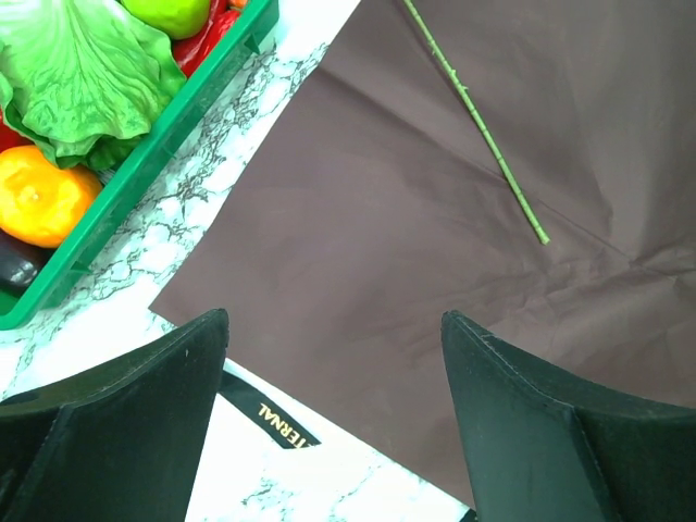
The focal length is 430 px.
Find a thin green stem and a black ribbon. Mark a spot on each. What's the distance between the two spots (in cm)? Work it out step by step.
Thin green stem: at (436, 49), depth ≈ 40.3 cm
Black ribbon: at (290, 435), depth ≈ 37.7 cm
Difference across the image ≈ 38.1 cm
Depth difference = 40.3 - 37.7 = 2.6 cm
Total distance = sqrt(difference across the image^2 + depth difference^2) = sqrt(38.1^2 + 2.6^2) = 38.2 cm
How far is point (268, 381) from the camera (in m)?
0.38
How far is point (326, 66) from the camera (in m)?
0.40
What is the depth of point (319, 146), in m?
0.40
